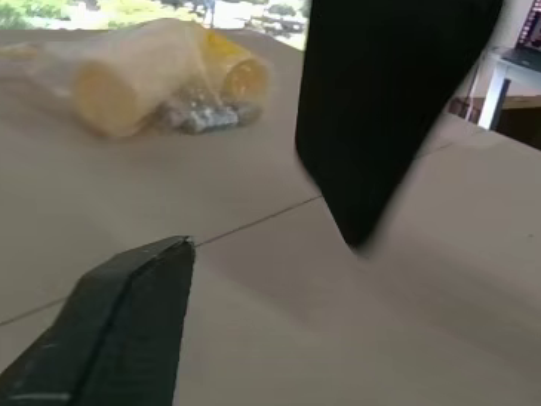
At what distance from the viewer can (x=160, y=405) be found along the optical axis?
0.264 feet

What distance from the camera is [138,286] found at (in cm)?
7.6

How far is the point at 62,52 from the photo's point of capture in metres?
0.409

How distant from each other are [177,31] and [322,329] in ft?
0.903

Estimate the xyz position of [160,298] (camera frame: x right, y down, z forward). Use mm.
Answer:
(-15, 13, 83)

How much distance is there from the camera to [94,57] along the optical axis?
38.6 cm

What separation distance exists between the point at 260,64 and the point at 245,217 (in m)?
0.183

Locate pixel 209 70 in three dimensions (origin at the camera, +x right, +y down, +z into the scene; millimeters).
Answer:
(-47, -103, 463)

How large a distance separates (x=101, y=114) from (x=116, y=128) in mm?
13

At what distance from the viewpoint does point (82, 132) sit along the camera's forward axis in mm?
419

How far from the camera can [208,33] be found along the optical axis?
0.479 metres

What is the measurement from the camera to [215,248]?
317 millimetres

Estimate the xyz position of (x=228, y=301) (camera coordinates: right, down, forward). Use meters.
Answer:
(-0.019, 0.046, 0.277)

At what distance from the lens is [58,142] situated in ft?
1.303

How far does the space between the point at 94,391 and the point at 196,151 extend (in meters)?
0.373

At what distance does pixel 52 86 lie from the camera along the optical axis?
0.410 meters

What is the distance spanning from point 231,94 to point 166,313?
0.405 meters
